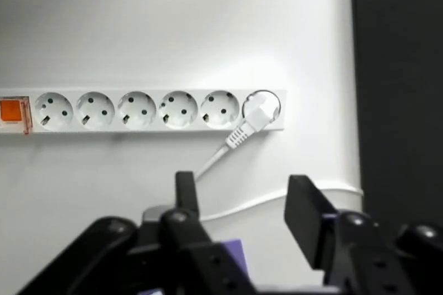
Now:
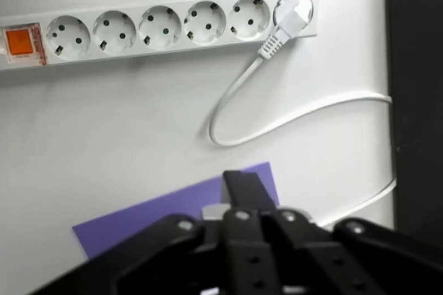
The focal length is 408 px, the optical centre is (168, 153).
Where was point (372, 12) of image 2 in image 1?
[343, 112]
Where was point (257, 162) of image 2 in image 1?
[229, 238]
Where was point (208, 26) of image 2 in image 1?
[183, 111]
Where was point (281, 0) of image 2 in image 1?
[250, 96]
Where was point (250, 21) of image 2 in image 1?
[223, 111]
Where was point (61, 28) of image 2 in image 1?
[50, 101]
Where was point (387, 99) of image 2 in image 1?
[359, 192]
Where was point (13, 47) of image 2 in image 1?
[4, 114]
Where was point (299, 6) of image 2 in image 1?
[265, 104]
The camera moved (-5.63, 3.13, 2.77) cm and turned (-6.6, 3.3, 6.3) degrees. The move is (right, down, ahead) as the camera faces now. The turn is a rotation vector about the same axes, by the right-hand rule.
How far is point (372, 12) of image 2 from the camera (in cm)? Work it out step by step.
Match in image 1: (343, 112)
Lens distortion: small
Without the rotation = (343, 112) rotated by (6.6, -3.3, -6.3) degrees = (311, 47)
Shift in x = 311 - 372 = -61 px
Pixels from centre = 311 - 168 = 143 px
Depth = (focal length · move right - pixels from centre · move ahead) / shift = (408 · (-5.63) - 143 · 2.77) / (-61) = (-2297.04 - 396.11) / (-61) = -2693.15 / (-61) = 44.1 cm
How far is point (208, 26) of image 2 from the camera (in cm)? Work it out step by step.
Match in image 1: (183, 111)
Lens distortion: small
Without the rotation = (183, 111) rotated by (6.6, -3.3, -6.3) degrees = (152, 63)
Shift in x = 152 - 208 = -56 px
Pixels from centre = 152 - 168 = -16 px
Depth = (focal length · move right - pixels from centre · move ahead) / shift = (408 · (-5.63) - (-16) · 2.77) / (-56) = (-2297.04 - (-44.32)) / (-56) = -2252.72 / (-56) = 40.2 cm
